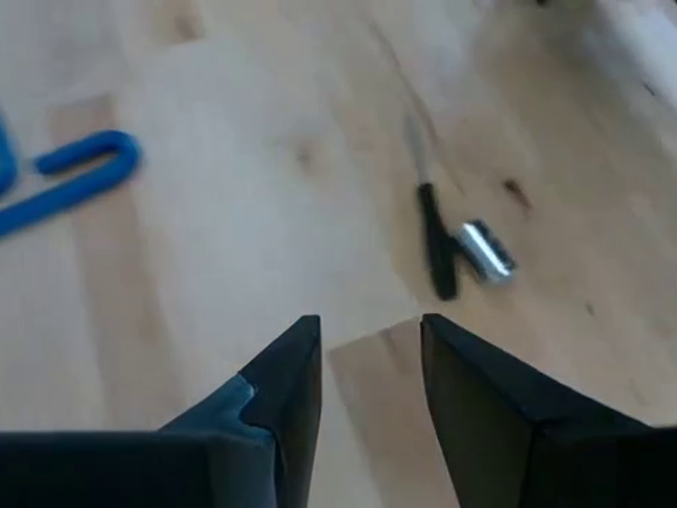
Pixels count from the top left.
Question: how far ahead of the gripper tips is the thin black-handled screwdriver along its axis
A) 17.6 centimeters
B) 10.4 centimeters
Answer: B)

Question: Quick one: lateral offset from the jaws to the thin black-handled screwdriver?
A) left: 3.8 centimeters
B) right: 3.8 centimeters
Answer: B)

